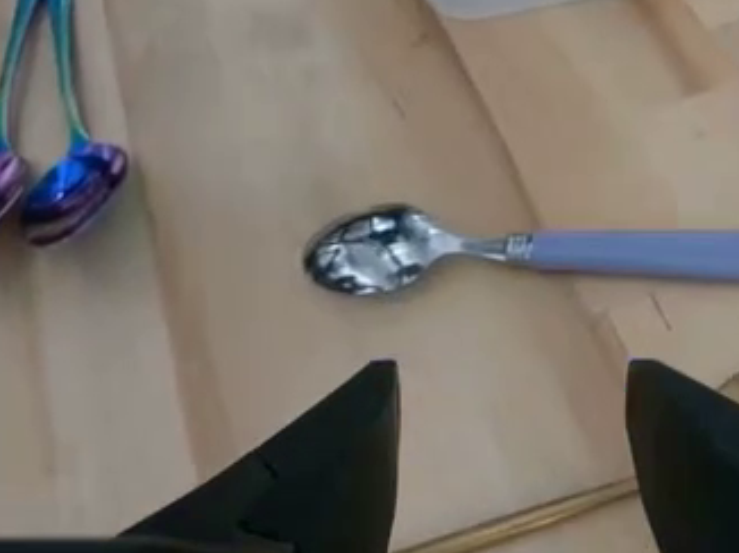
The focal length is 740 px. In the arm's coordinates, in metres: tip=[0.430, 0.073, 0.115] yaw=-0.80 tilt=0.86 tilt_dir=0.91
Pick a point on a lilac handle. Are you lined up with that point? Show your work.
Lilac handle: at (669, 254)
Spot straight below the gripper: (555, 518)
Error right in the image ≈ 0.043 m
Error up in the image ≈ 0.083 m
Image right, in the arm's axes = (cos(yaw), sin(yaw)) = (cos(-0.80), sin(-0.80)) = (0.697, -0.717)
Image up, in the arm's axes = (-sin(yaw), cos(yaw)) = (0.717, 0.697)
Move = error right × image right + error up × image up = 0.043 × (0.697, -0.717) + 0.083 × (0.717, 0.697) = (0.089, 0.027) m
Goal = tip + move = (0.430, 0.073) + (0.089, 0.027) = (0.519, 0.100) m
Distance to move = √(0.089² + 0.027²) = 0.093 m
Lined up (within 0.02 m)? 0.093 ≥ 0.02, so no
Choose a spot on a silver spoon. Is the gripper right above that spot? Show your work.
Silver spoon: at (377, 248)
Spot straight below the gripper: (555, 518)
Error right in the image ≈ -0.058 m
Error up in the image ≈ 0.093 m
Image right, in the arm's axes = (cos(yaw), sin(yaw)) = (cos(-0.80), sin(-0.80)) = (0.697, -0.717)
Image up, in the arm's axes = (-sin(yaw), cos(yaw)) = (0.717, 0.697)
Move = error right × image right + error up × image up = -0.058 × (0.697, -0.717) + 0.093 × (0.717, 0.697) = (0.026, 0.106) m
Goal = tip + move = (0.430, 0.073) + (0.026, 0.106) = (0.456, 0.179) m
Distance to move = √(0.026² + 0.106²) = 0.109 m
Lined up (within 0.02 m)? 0.109 ≥ 0.02, so no
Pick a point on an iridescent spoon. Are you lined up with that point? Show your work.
Iridescent spoon: at (75, 189)
Spot straight below the gripper: (555, 518)
Error right in the image ≈ -0.169 m
Error up in the image ≈ 0.114 m
Image right, in the arm's axes = (cos(yaw), sin(yaw)) = (cos(-0.80), sin(-0.80)) = (0.697, -0.717)
Image up, in the arm's axes = (-sin(yaw), cos(yaw)) = (0.717, 0.697)
Move = error right × image right + error up × image up = -0.169 × (0.697, -0.717) + 0.114 × (0.717, 0.697) = (-0.036, 0.201) m
Goal = tip + move = (0.430, 0.073) + (-0.036, 0.201) = (0.394, 0.274) m
Distance to move = √((-0.036)² + 0.201²) = 0.204 m
Lined up (within 0.02 m)? 0.204 ≥ 0.02, so no
